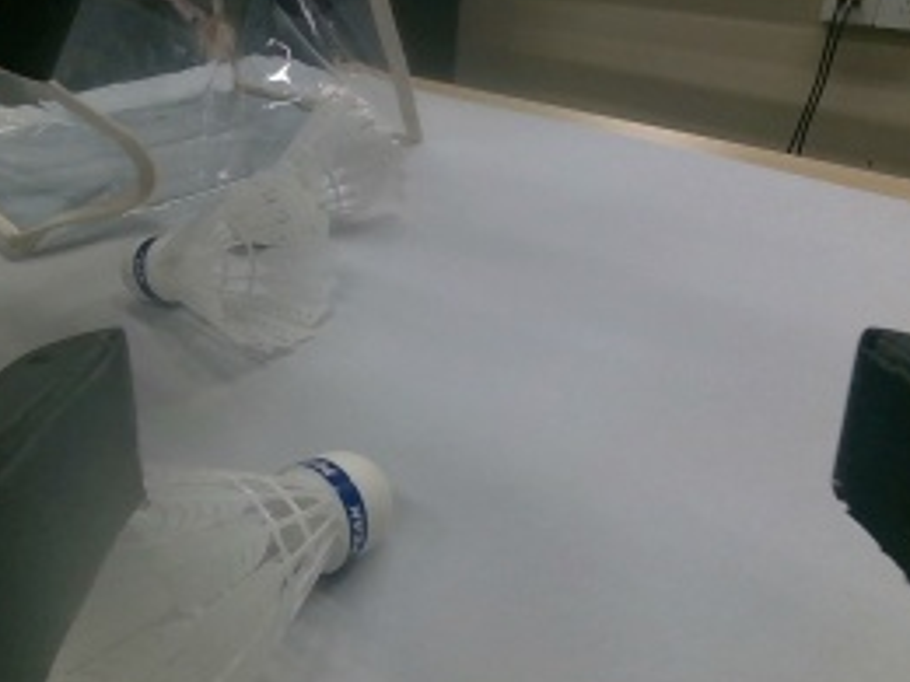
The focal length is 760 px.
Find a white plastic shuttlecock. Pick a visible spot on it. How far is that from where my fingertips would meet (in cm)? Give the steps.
Where the fingertips would meet: pixel (475, 351), depth ≈ 11.2 cm
White plastic shuttlecock: pixel (243, 267), depth ≈ 28.1 cm
Forward = object depth − fingertip depth = 28.1 − 11.2 = 16.9 cm
Right of the fingertips ≈ -7.2 cm
Down from the fingertips ≈ -2.1 cm
Distance = √(forward² + right² + down²) = √(16.9² + (-7.2)² + (-2.1)²) = 18.5 cm
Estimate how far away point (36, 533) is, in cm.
6.4
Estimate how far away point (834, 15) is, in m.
1.369
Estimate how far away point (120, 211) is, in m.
0.355
